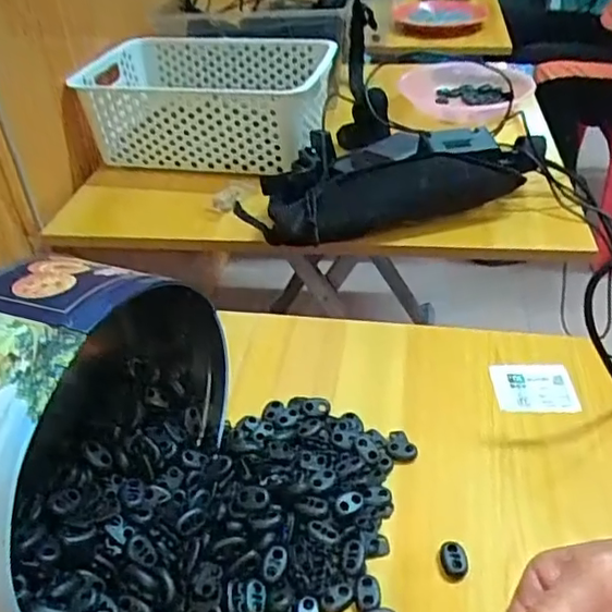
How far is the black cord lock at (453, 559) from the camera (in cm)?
37.8
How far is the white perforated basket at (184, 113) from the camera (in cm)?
87.1
